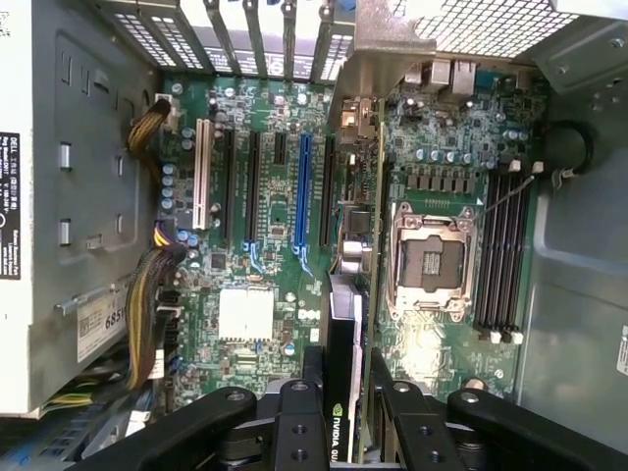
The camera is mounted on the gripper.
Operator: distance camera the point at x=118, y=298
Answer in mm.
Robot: Approximately 267 millimetres.
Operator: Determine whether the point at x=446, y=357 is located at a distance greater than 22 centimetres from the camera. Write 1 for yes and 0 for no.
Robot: 1
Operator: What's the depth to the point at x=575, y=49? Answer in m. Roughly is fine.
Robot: It's 0.24 metres away.
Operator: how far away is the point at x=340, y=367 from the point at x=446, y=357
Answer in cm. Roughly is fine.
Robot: Somewhere around 24 centimetres.
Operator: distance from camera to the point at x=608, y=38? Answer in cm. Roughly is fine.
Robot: About 22 centimetres.
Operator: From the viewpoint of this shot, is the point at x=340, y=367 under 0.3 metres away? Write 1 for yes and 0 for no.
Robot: 1
